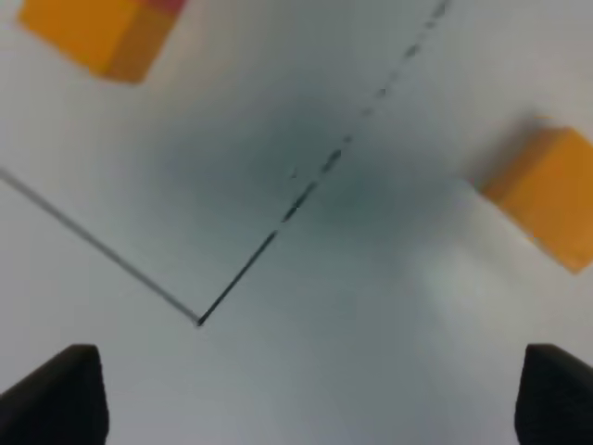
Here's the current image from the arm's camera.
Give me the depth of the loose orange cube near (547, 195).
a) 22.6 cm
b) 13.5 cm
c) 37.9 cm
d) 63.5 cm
a) 22.6 cm
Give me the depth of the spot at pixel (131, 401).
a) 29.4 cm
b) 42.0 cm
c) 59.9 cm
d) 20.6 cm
a) 29.4 cm
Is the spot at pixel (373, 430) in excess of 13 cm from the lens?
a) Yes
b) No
a) Yes
